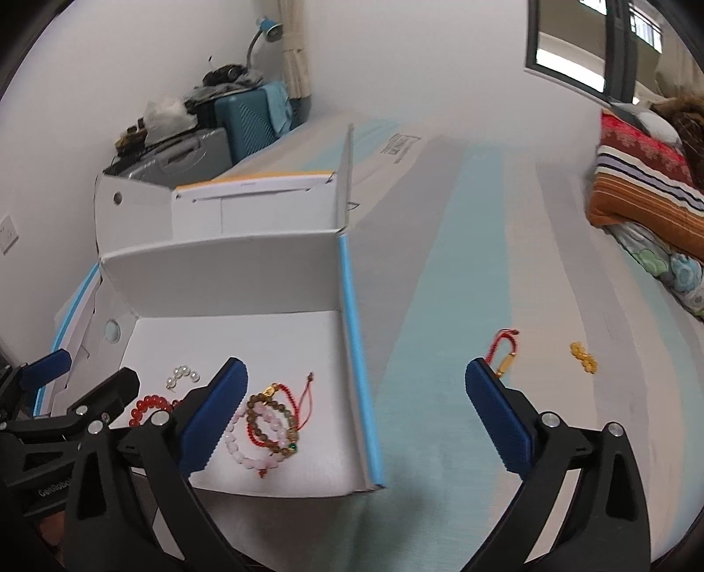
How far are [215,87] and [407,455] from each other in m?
1.214

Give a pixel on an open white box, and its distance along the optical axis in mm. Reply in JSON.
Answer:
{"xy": [220, 264], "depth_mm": 276}

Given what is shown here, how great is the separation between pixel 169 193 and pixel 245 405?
0.443m

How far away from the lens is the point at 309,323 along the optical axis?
13.04 inches

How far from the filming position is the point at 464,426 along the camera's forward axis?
240 mm

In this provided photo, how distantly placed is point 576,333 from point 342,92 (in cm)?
127.5

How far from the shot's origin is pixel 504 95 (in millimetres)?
772

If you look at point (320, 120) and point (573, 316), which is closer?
point (573, 316)

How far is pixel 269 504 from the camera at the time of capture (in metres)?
0.181

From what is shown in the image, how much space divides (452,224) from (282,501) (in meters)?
0.548

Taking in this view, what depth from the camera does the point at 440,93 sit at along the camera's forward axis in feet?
2.892

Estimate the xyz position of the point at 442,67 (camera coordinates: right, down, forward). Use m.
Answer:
(0.341, -0.895, 0.801)

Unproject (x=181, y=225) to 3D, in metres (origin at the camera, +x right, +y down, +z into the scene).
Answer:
(-0.355, -0.123, 0.448)

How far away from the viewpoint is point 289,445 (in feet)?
0.719

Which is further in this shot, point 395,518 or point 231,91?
point 231,91

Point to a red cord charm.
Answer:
(506, 352)

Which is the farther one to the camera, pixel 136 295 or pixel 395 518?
pixel 136 295

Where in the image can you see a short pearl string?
[183,373]

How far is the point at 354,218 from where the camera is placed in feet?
1.750

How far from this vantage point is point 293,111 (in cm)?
108.0
